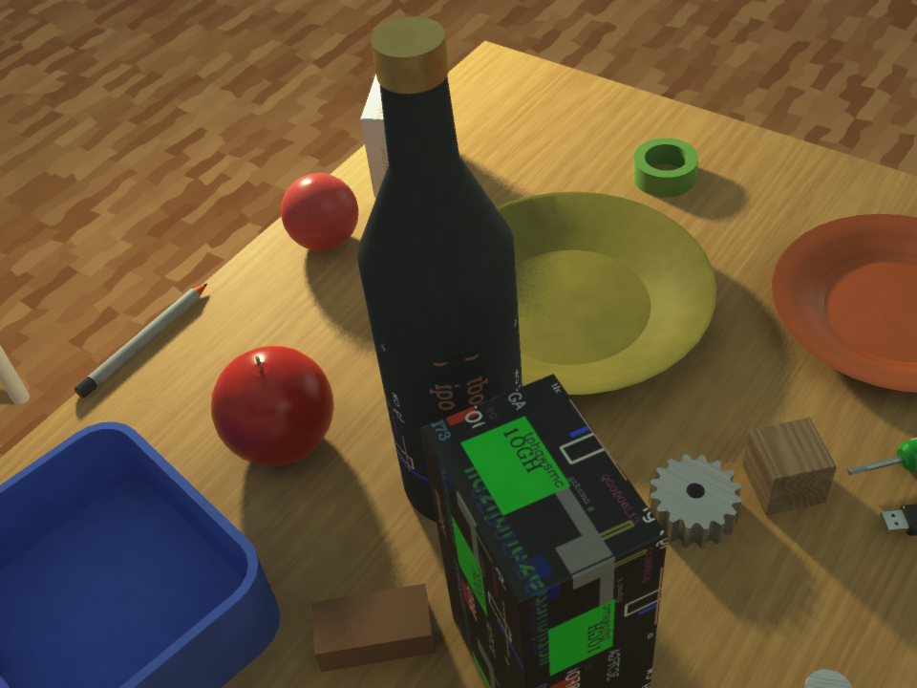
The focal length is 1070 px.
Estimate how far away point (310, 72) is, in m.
2.379
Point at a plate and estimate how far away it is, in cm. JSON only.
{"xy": [605, 290], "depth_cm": 74.3}
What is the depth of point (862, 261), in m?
0.740
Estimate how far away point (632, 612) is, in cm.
45.1
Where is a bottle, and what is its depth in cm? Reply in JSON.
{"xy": [433, 257], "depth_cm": 48.1}
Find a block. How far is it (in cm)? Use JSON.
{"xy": [372, 628], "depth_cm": 56.5}
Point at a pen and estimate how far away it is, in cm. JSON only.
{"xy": [138, 342], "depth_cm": 73.9}
